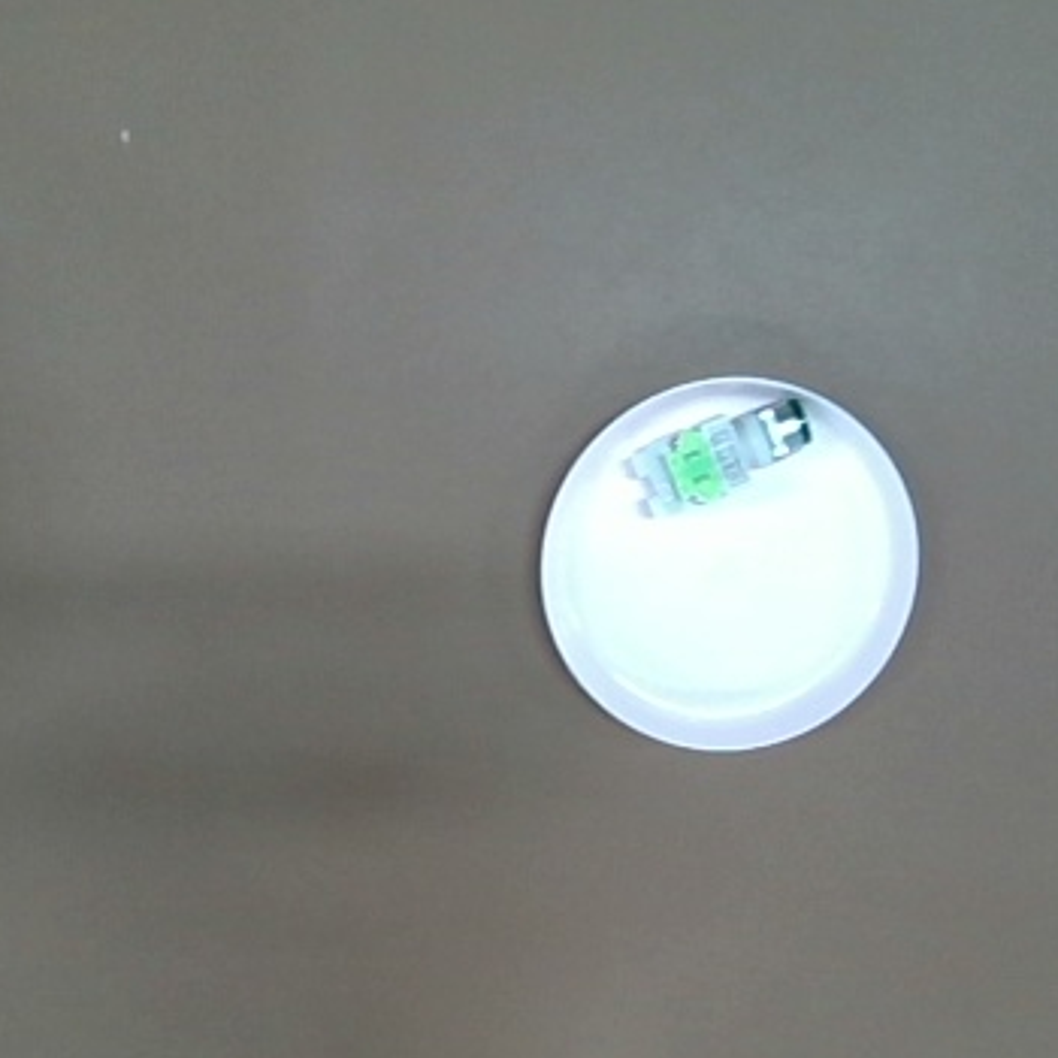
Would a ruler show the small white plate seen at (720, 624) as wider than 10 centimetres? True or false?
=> true
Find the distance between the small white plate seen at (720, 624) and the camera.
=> roughly 59.4 centimetres
